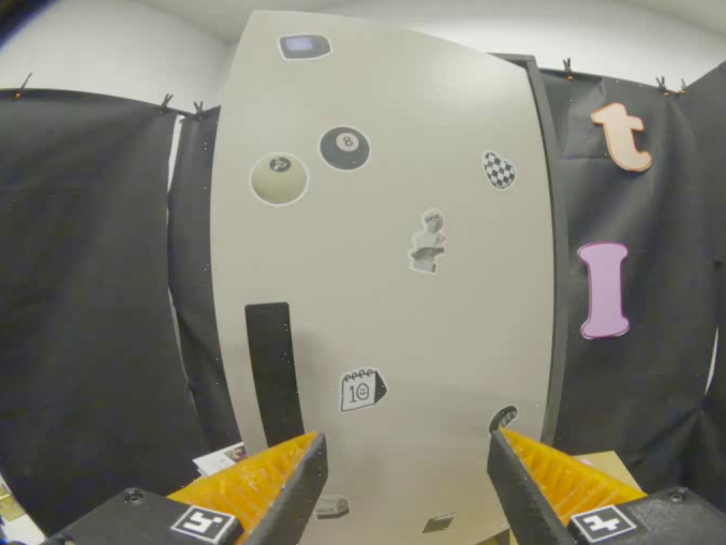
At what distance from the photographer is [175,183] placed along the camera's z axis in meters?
1.081

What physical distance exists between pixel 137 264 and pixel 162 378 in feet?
1.394

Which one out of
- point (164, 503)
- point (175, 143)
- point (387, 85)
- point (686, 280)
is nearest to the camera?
point (164, 503)

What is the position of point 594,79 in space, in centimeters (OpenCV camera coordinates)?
(75.4, -79.7, 79.1)

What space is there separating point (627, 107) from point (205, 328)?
1659mm

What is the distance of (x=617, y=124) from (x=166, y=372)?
173.3 centimetres

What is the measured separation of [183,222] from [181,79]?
36.01 inches

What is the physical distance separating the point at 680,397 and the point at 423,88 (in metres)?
1.269

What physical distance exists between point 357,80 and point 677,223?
1.072 m

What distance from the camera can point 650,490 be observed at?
2.207ft

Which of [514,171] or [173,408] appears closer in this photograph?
[514,171]

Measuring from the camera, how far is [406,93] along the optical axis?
0.290 meters

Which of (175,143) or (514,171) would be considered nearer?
(514,171)

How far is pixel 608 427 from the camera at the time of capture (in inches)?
31.93

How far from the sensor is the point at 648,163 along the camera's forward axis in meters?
0.750

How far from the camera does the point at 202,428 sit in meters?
1.015

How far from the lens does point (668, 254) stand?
29.31 inches

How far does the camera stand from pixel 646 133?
0.739m

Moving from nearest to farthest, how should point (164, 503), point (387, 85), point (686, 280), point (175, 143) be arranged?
point (164, 503) → point (387, 85) → point (686, 280) → point (175, 143)

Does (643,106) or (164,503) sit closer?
(164,503)

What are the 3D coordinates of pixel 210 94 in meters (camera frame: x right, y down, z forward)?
(-0.784, -1.029, 1.375)

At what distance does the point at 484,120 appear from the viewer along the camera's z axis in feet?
1.085

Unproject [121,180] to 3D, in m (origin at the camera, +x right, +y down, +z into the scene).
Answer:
(-0.802, -0.363, 0.885)
